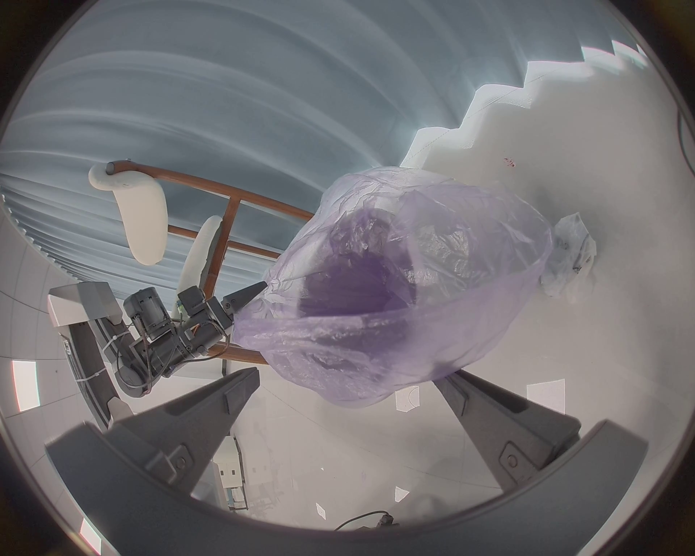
From the look of it, the spot at <416, 412> is 28.9 cm from the camera.
The distance between the lens and the spot at <239, 129> is 36.7 cm.
Between the spot at <416, 412> and the spot at <405, 439>, the distance is 6.1 cm.
